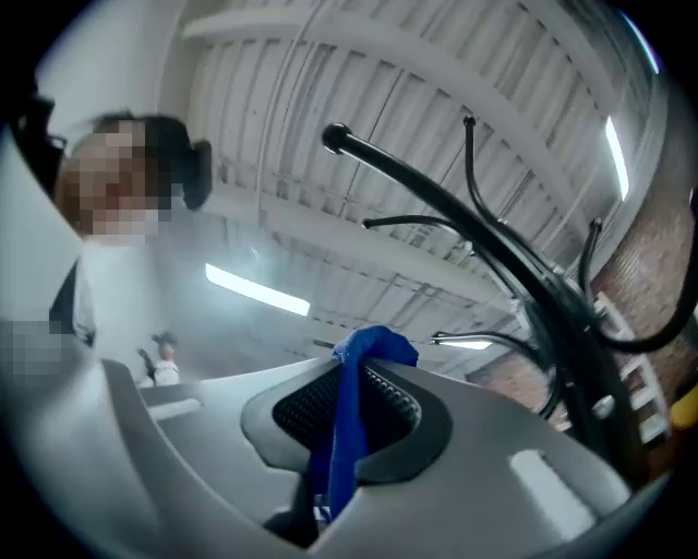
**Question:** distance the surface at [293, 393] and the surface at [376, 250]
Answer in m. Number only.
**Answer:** 1.49

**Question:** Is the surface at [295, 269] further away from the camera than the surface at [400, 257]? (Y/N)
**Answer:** Y

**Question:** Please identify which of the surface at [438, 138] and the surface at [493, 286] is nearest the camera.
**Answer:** surface at [438, 138]

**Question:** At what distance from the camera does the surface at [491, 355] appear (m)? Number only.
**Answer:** 2.65

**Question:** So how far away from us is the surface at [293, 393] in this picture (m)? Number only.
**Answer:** 0.07

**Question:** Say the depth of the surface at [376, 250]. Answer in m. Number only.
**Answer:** 1.50

